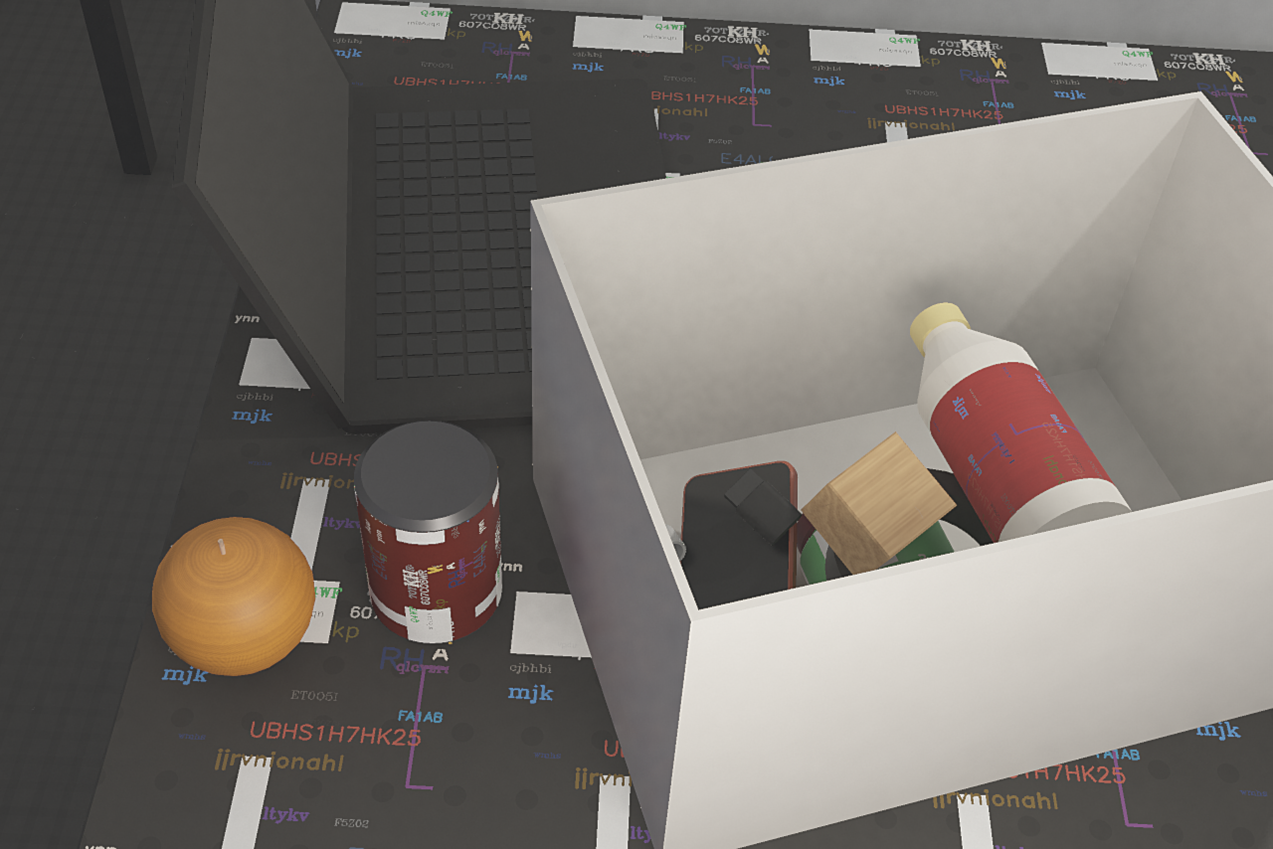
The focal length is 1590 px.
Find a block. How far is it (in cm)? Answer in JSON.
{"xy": [877, 506], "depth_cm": 75.8}
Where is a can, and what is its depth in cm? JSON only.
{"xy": [430, 530], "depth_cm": 80.0}
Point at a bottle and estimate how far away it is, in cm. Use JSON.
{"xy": [1005, 431], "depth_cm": 78.0}
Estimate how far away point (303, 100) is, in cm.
105.0
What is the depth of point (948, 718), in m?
0.768
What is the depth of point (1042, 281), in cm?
95.6
